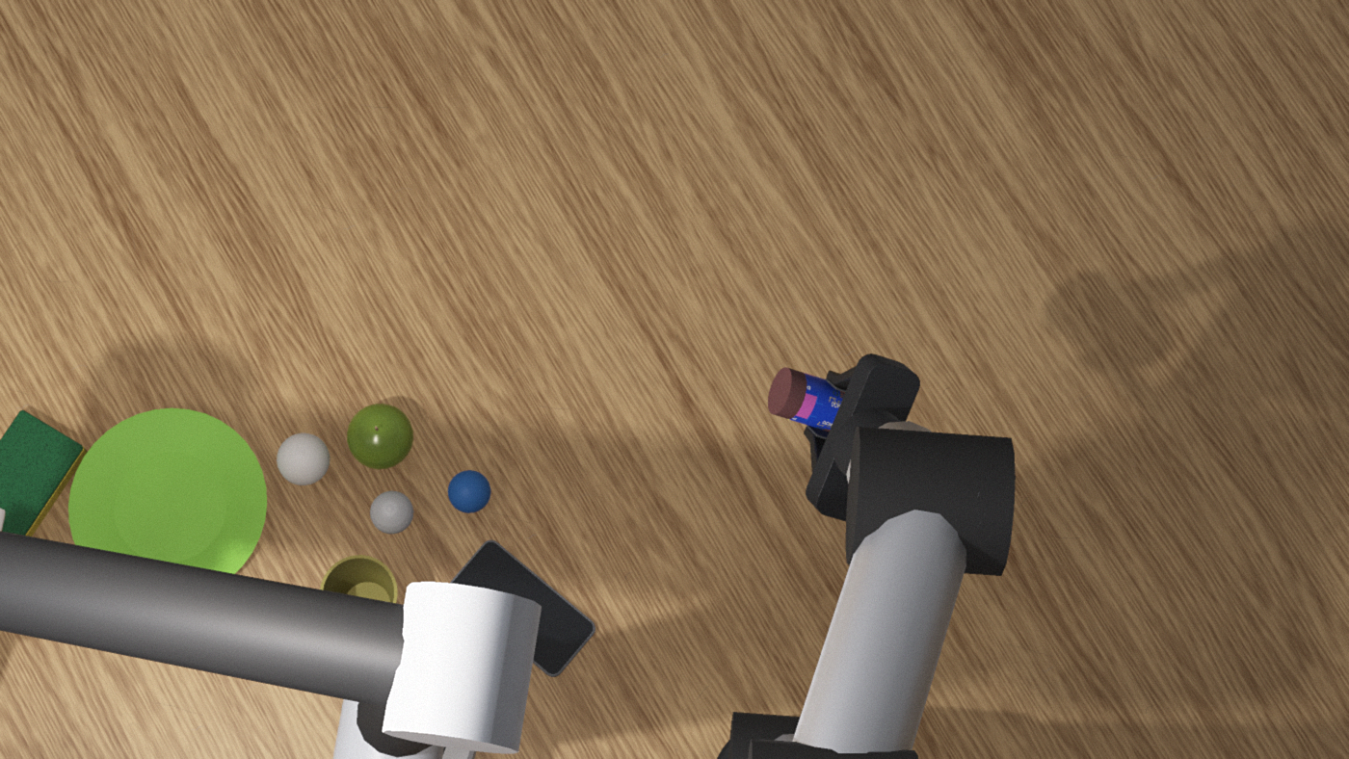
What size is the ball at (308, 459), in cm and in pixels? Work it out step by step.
True span ≈ 5.1 cm
Opposite edges: (277, 459), (329, 459)
Span in the image = 329 − 277 = 52 px
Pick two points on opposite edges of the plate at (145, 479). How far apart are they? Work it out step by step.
True span ≈ 19.1 cm
Opposite edges: (78, 467), (266, 501)
Span in the image = √((266 − 78)² + (501 − 467)²) = 191 px
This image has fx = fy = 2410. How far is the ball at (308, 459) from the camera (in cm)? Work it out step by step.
Distance = focal length × true span / span in the image = 2410 × 5.1 / 52 = 236.4 cm
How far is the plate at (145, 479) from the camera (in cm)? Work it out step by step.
Distance = focal length × true span / span in the image = 2410 × 19.1 / 191 = 241.0 cm
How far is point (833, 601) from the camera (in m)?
2.393
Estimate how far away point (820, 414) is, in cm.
206.8
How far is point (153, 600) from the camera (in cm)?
175.4
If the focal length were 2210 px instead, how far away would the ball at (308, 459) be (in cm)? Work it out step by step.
Distance = focal length × true span / span in the image = 2210 × 5.1 / 52 = 216.8 cm
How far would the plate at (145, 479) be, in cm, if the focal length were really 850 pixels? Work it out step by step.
Distance = focal length × true span / span in the image = 850 × 19.1 / 191 = 85.0 cm
